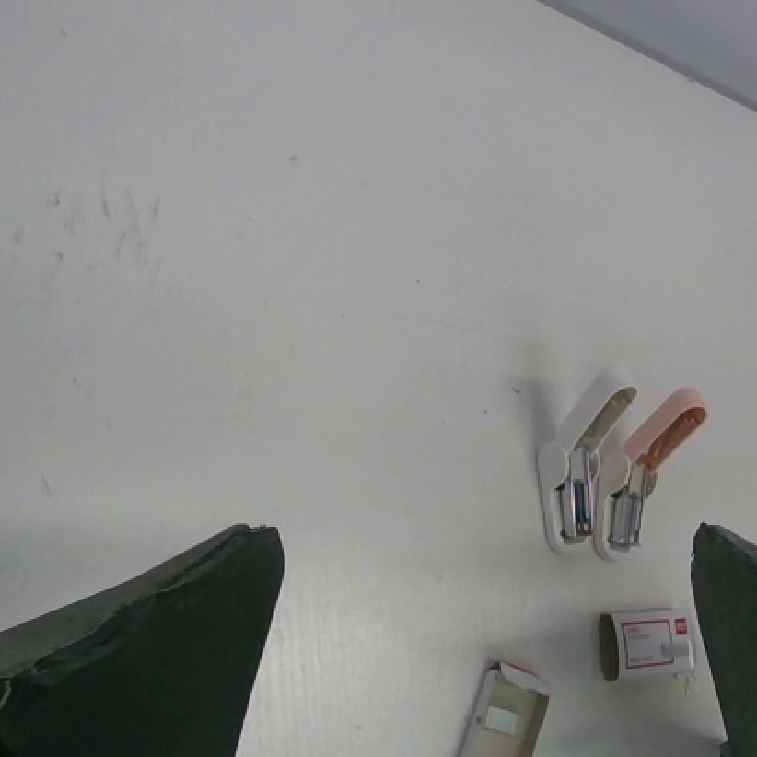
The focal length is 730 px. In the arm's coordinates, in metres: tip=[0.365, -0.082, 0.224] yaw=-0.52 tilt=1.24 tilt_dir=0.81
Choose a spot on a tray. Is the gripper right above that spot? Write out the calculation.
Tray: pixel (498, 741)
Going straight down, the gripper lands at: (213, 596)
Gap right in the picture ≈ 0.152 m
Gap up in the picture ≈ -0.066 m
Picture right, in the arm's axes = (cos(yaw), sin(yaw)) = (cos(-0.52), sin(-0.52)) = (0.868, -0.497)
Picture up, in the arm's axes = (-sin(yaw), cos(yaw)) = (0.497, 0.868)
Move = gap right × picture right + gap up × picture up = 0.152 × (0.868, -0.497) + (-0.066) × (0.497, 0.868) = (0.099, -0.133) m
New position = tip + move = (0.365, -0.082) + (0.099, -0.133) = (0.464, -0.215) m
Distance to move = √(0.099² + (-0.133)²) = 0.166 m
Lined up (within 0.02 m)? 0.166 ≥ 0.02, so no
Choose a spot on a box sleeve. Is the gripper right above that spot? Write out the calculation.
Box sleeve: pixel (647, 643)
Going straight down, the gripper lands at: (213, 596)
Gap right in the picture ≈ 0.252 m
Gap up in the picture ≈ -0.015 m
Picture right, in the arm's axes = (cos(yaw), sin(yaw)) = (cos(-0.52), sin(-0.52)) = (0.868, -0.497)
Picture up, in the arm's axes = (-sin(yaw), cos(yaw)) = (0.497, 0.868)
Move = gap right × picture right + gap up × picture up = 0.252 × (0.868, -0.497) + (-0.015) × (0.497, 0.868) = (0.211, -0.138) m
New position = tip + move = (0.365, -0.082) + (0.211, -0.138) = (0.576, -0.220) m
Distance to move = √(0.211² + (-0.138)²) = 0.252 m
Lined up (within 0.02 m)? 0.252 ≥ 0.02, so no
